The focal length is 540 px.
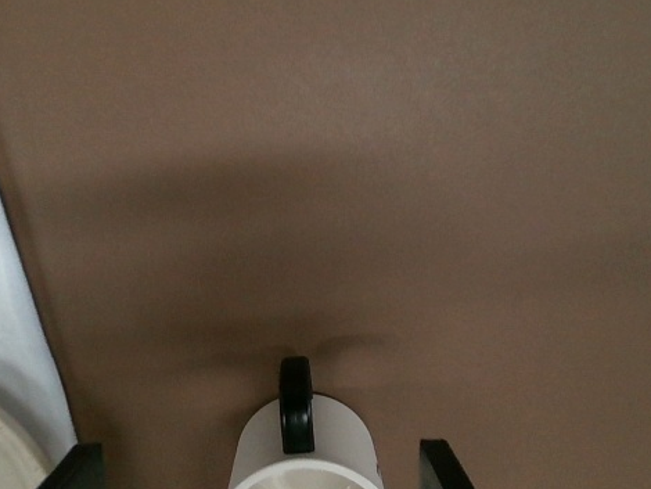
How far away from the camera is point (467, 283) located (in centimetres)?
33.4

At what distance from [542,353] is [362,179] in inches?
6.30

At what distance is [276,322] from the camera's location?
334 mm

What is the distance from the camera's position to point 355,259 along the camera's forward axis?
329 millimetres

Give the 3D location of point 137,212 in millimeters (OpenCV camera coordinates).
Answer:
(-113, -19, 317)

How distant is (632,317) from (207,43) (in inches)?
12.08

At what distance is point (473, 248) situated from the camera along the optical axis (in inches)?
13.00

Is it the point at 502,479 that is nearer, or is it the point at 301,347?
the point at 301,347

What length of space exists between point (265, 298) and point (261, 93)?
0.122m

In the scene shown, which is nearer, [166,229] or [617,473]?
[166,229]

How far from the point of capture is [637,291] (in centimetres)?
34.0

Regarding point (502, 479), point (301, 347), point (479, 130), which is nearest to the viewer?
point (479, 130)

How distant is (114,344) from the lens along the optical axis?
1.089 ft

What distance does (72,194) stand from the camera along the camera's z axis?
313 mm

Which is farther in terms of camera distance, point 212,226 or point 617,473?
point 617,473

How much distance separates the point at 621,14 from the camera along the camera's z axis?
30.9cm

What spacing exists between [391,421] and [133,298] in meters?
0.183

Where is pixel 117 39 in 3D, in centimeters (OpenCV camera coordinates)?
(-11.8, -11.6, 29.9)

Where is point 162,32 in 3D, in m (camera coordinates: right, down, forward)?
(-0.092, -0.120, 0.299)

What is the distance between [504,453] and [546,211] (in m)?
0.162

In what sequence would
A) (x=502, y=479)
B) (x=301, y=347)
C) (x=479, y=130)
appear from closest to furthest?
(x=479, y=130), (x=301, y=347), (x=502, y=479)

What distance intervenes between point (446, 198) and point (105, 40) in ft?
0.711

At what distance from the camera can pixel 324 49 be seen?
1.001ft
